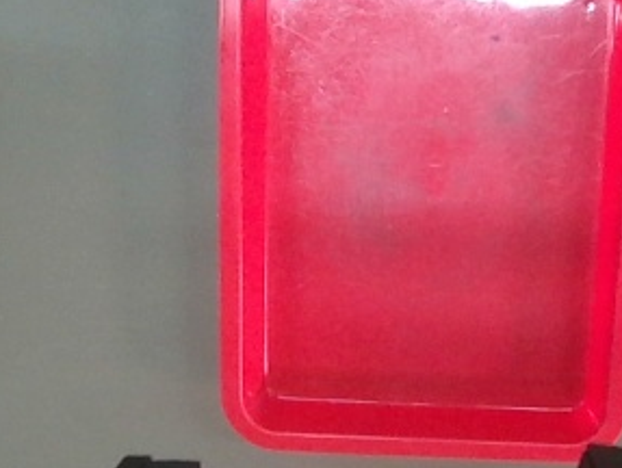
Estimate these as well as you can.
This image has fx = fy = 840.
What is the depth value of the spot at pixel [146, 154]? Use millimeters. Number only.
570
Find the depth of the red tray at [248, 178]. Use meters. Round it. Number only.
0.54
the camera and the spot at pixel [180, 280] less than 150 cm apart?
yes
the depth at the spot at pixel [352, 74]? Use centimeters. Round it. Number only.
53
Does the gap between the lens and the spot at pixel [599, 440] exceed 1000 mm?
no
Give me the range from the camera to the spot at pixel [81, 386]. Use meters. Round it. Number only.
0.61
